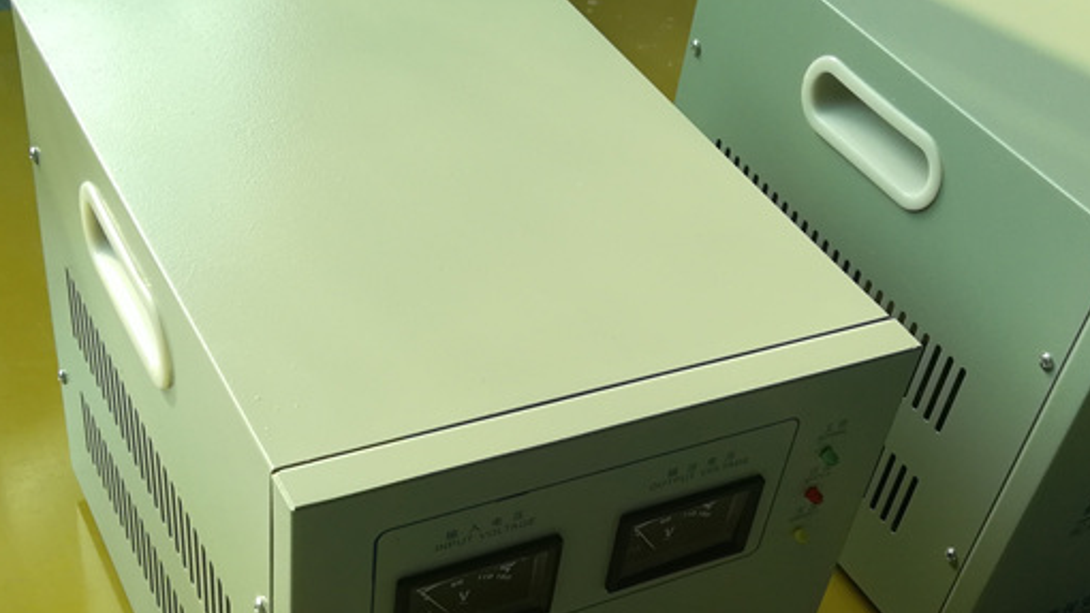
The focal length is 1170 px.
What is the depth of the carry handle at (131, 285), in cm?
44.4
